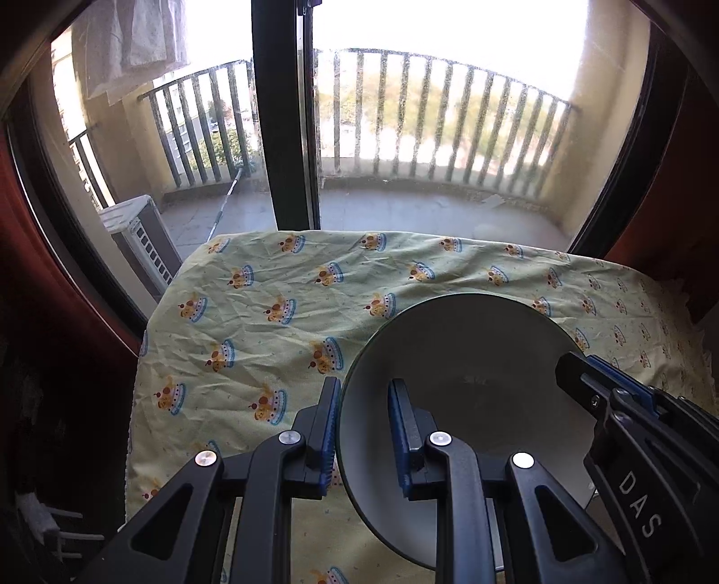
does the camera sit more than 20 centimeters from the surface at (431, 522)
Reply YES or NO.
NO.

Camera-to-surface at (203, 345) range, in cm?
27.4

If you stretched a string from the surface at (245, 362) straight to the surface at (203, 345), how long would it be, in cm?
6.1

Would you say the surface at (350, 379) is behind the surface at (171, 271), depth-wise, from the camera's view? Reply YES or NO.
NO.

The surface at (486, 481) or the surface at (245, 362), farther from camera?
surface at (245, 362)

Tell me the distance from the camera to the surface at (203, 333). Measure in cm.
28.2

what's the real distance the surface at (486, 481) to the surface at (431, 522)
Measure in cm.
4.8

